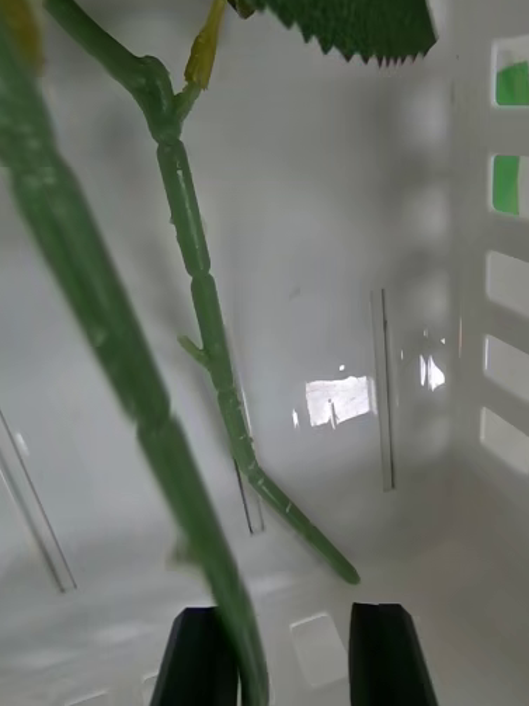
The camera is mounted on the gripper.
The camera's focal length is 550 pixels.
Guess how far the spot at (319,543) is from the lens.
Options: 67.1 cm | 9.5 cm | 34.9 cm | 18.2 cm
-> 18.2 cm
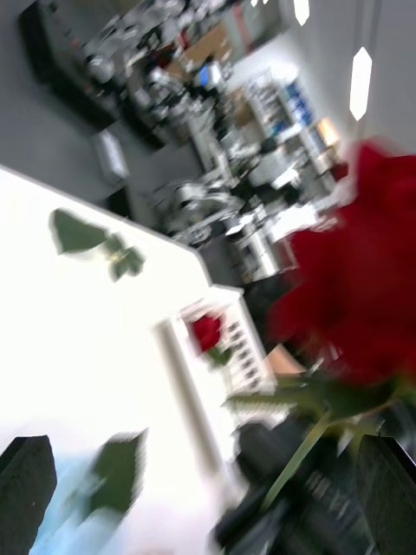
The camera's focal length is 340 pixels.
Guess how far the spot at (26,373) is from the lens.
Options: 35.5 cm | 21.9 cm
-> 35.5 cm
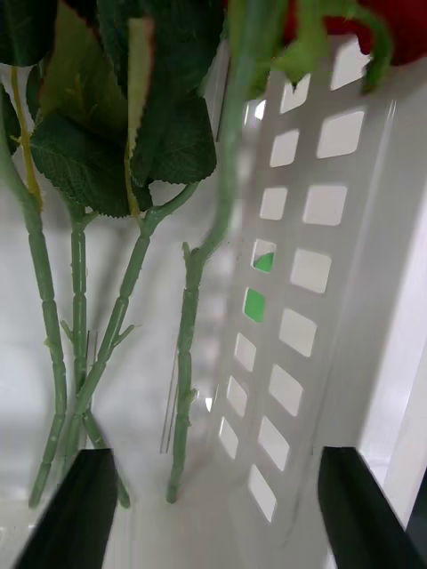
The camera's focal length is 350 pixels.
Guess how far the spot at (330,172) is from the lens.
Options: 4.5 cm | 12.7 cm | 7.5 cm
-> 12.7 cm
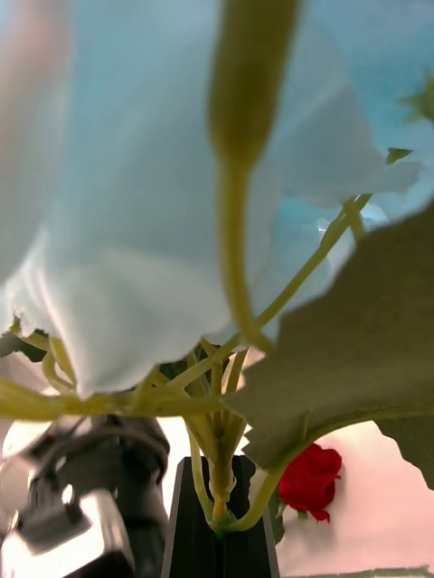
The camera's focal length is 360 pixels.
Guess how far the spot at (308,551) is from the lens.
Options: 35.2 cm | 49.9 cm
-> 35.2 cm
